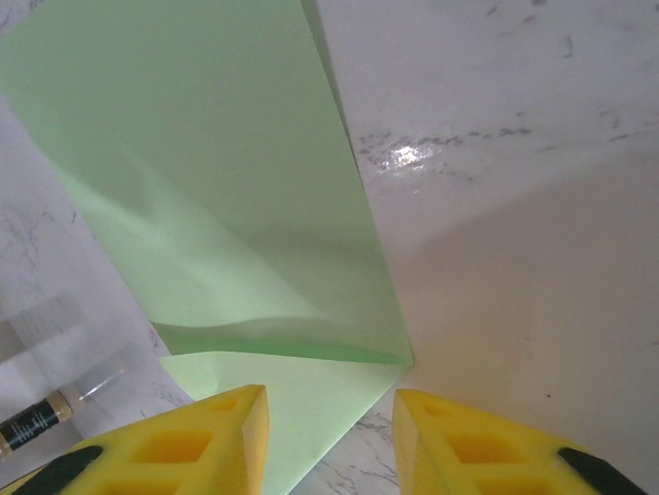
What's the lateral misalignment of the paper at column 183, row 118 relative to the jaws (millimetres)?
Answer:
41 to the left
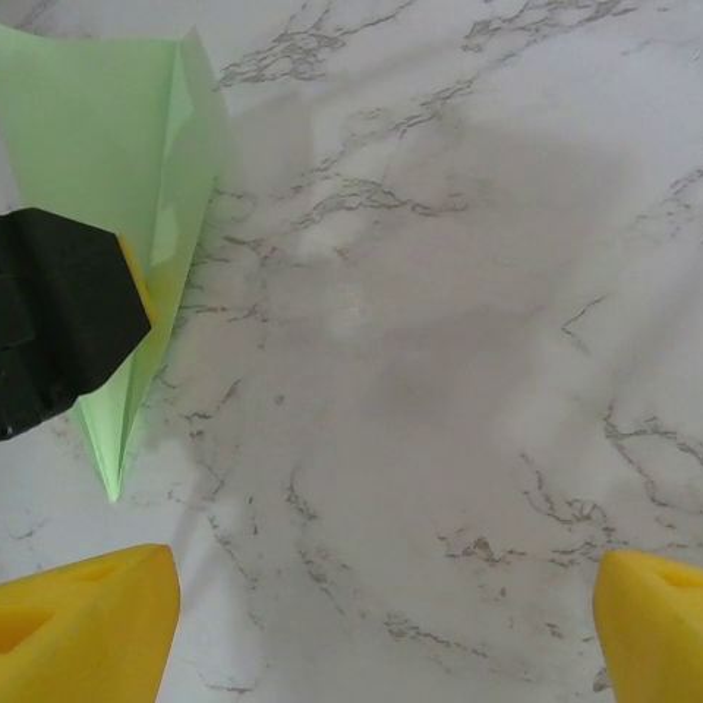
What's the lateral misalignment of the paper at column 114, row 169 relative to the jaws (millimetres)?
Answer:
125 to the left
